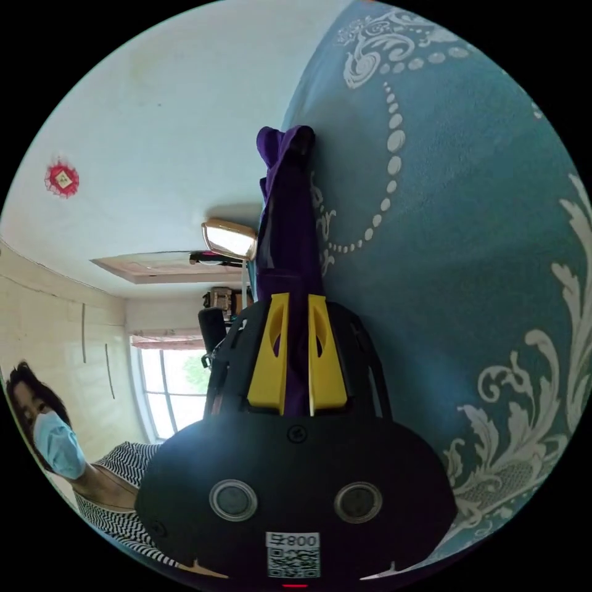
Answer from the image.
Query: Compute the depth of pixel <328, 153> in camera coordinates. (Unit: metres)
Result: That's 0.184 metres.
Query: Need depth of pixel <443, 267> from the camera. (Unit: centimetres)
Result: Its depth is about 7.4 centimetres.
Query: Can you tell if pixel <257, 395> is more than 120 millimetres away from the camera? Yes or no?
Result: no
